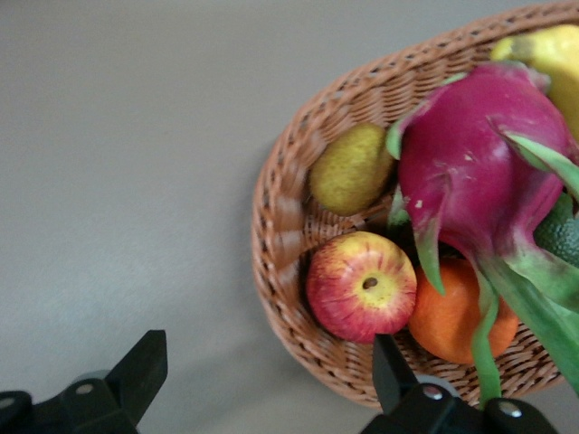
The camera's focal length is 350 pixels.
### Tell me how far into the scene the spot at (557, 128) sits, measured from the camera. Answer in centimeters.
About 19.7 cm from the camera.

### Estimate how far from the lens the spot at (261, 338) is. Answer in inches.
Somewhere near 11.5 in.

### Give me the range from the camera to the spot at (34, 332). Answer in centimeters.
It's 29.0 cm away.

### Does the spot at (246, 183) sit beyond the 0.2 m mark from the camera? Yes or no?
yes

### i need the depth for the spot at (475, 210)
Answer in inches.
Depth: 7.7 in.

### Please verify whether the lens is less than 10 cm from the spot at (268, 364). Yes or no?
no

